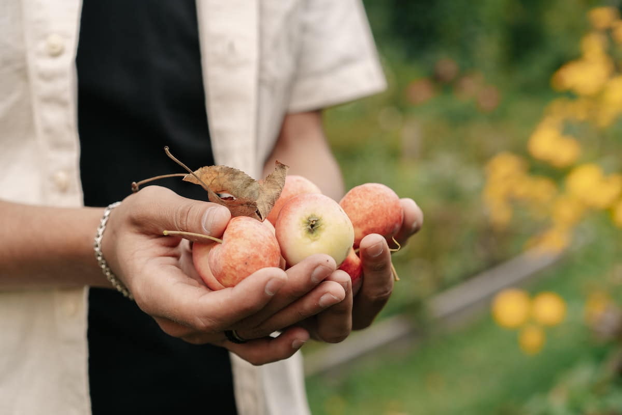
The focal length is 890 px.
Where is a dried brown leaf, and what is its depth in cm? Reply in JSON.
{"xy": [240, 189], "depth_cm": 59.6}
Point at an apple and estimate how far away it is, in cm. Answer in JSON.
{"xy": [236, 253], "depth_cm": 57.2}
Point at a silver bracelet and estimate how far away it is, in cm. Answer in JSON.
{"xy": [101, 256], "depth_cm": 62.8}
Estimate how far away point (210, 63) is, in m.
0.722
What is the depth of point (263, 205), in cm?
60.8
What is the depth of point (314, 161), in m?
0.791
